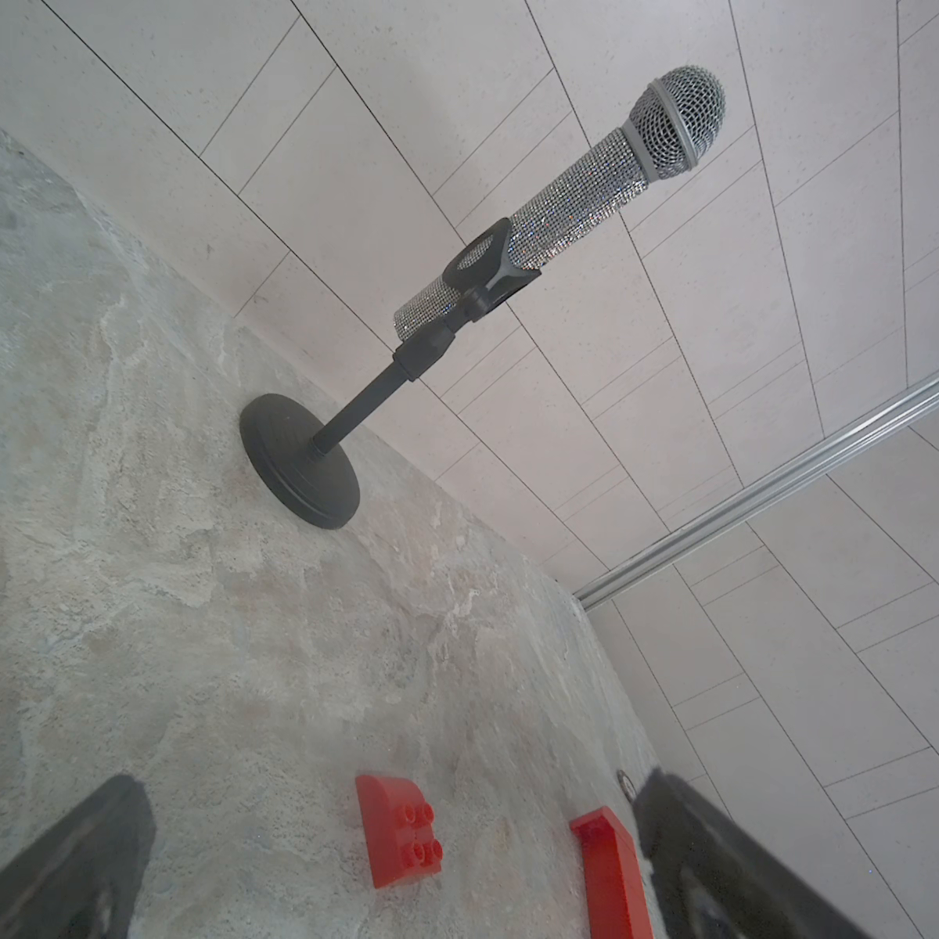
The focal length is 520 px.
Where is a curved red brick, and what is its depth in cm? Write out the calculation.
Pixel: (401, 831)
Edge pixels: (364, 833), (434, 820)
Size in pixels = √((434 − 364)² + (833 − 820)²) = 71 px
Real size ≈ 3.6 cm
Depth = focal length × real size / size in pixels = 520 × 3.6 / 71 = 26.4 cm
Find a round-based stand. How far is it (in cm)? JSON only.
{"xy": [304, 463], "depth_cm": 37.0}
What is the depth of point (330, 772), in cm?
25.0
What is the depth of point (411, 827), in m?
0.253
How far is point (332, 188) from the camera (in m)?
0.425
